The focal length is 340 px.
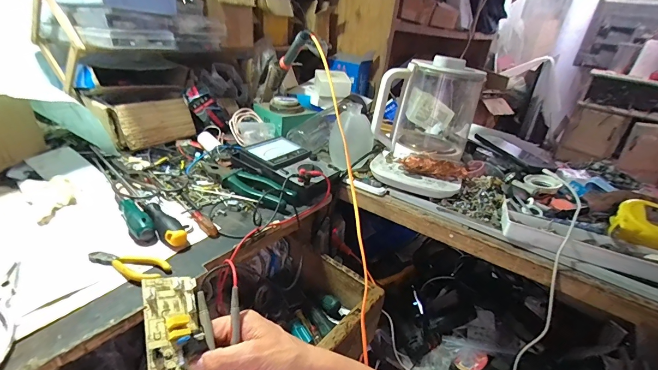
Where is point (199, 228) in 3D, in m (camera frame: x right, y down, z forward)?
(-0.190, 0.065, 0.493)

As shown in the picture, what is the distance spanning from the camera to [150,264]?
418 millimetres

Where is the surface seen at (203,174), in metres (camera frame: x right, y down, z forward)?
(-0.236, -0.020, 0.629)

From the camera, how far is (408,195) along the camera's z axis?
598mm

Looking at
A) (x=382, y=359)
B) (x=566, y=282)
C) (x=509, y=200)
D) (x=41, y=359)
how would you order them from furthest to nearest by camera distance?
(x=382, y=359), (x=509, y=200), (x=566, y=282), (x=41, y=359)

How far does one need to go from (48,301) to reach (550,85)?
7.503ft

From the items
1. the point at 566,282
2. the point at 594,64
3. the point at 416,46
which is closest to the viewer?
the point at 566,282

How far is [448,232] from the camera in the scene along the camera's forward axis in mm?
547

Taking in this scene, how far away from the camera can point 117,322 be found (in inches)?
13.72

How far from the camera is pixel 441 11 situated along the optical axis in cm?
124.6

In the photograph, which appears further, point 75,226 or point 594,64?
point 594,64

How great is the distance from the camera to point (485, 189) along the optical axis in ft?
1.950

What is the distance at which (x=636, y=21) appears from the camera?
6.671 feet

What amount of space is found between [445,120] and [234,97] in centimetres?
51.1

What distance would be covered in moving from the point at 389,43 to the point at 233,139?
0.620m

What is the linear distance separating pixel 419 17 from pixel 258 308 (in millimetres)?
1075

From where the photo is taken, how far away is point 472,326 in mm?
776

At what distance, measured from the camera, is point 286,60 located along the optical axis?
68.5cm

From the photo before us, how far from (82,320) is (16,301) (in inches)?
2.88

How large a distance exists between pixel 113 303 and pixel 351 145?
460mm

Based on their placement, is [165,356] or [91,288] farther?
[91,288]

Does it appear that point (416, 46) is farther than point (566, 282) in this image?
Yes

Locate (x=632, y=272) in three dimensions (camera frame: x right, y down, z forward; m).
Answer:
(0.402, 0.115, 0.444)
